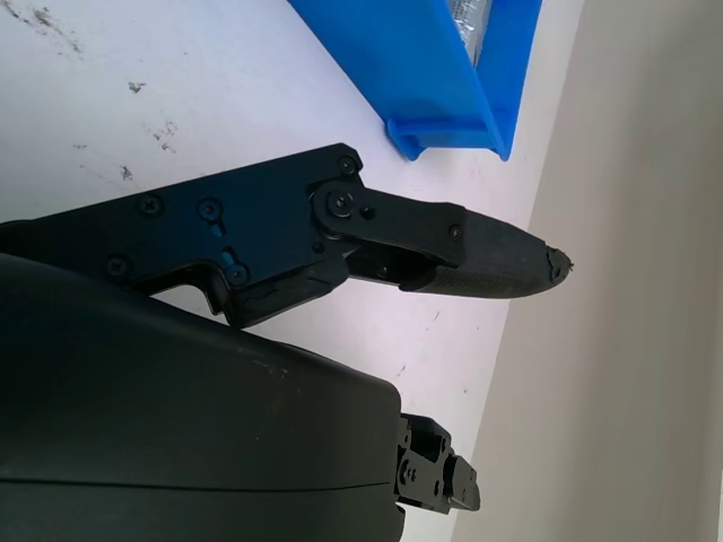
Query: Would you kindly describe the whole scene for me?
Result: A black robotic gripper with screwed-together jointed parts reaches in from the left over a white surface with some dark scuff marks. A blue plastic item, with something silvery partly visible in it, sits at the top, and a plain greyish-beige area runs down the right side.
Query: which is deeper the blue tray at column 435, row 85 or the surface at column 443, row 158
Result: the surface at column 443, row 158
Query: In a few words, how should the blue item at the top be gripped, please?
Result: Gently, by its raised edge.
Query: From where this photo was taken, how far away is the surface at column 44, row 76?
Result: 10.6 centimetres
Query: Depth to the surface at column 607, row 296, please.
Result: 39.9 centimetres
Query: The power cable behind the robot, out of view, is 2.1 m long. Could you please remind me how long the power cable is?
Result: It is 2.1 m long.
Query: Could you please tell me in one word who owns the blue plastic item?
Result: Unknown.
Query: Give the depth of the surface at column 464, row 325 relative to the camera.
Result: 33.8 centimetres
